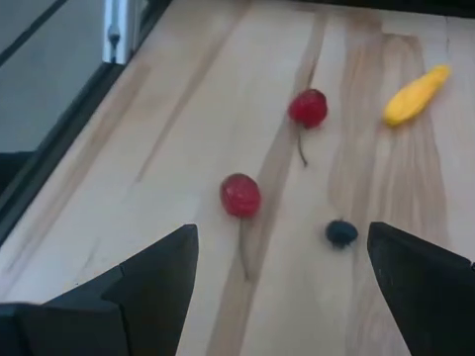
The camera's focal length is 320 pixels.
Question: Where would you grab the dark berry, its right or left side, to pull it in toward the middle of the image?
Answer: left

Question: Suppose the picture is rotated 270 degrees counterclockwise. Is the dark berry then in the top or bottom half?
Answer: bottom

